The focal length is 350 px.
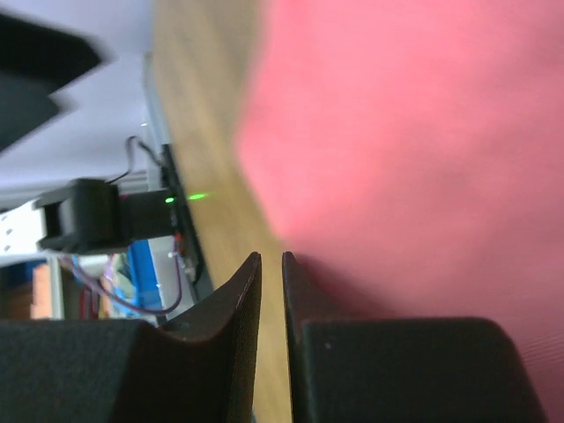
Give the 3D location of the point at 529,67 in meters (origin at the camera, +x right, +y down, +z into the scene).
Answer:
(0.050, -0.030, 0.070)

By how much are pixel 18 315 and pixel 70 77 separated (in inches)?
77.82

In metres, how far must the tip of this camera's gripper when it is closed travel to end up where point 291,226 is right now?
0.018

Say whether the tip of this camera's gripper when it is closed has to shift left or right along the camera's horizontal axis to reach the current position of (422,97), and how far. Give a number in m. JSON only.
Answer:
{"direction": "right", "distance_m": 0.042}

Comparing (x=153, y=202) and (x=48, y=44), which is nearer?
(x=48, y=44)

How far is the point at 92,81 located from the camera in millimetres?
570

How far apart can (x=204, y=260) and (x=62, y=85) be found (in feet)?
0.759

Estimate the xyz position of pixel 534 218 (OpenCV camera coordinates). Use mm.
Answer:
(54, 1, 74)

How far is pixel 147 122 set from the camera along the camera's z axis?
627 mm

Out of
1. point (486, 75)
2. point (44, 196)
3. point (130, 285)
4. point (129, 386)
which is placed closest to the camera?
point (129, 386)

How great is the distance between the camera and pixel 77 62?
17.7cm

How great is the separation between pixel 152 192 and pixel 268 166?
298 mm

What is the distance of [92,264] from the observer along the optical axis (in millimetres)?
1797

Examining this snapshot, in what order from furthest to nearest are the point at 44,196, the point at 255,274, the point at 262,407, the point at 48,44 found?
the point at 44,196, the point at 262,407, the point at 48,44, the point at 255,274

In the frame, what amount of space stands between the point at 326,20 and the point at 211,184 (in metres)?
0.207

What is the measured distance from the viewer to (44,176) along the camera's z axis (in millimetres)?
668

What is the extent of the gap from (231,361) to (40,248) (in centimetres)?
38.4

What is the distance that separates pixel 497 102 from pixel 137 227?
41.1 centimetres

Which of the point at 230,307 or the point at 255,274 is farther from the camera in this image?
the point at 255,274

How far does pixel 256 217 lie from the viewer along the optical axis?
22.5cm

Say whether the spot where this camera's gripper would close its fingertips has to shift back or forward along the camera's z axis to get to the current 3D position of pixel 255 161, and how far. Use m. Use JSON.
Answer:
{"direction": "forward", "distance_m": 0.038}

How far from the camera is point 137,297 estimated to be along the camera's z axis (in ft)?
5.123

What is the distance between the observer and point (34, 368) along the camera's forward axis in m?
0.031

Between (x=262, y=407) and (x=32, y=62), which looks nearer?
(x=32, y=62)

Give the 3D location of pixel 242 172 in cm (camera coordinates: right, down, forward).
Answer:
(-2.7, -2.8, 23.3)

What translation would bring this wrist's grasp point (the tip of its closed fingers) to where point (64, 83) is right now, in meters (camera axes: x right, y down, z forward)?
(-0.111, -0.088, 0.033)

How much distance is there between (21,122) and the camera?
14.0 centimetres
